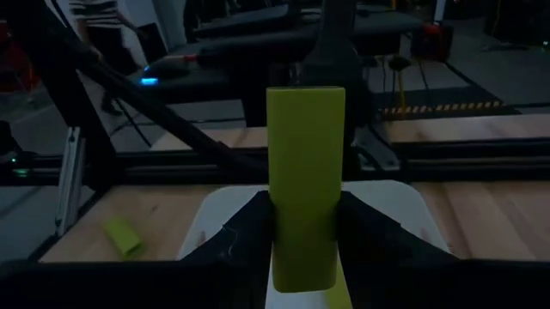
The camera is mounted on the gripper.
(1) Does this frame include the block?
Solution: yes
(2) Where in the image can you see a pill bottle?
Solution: not found
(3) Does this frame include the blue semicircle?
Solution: no
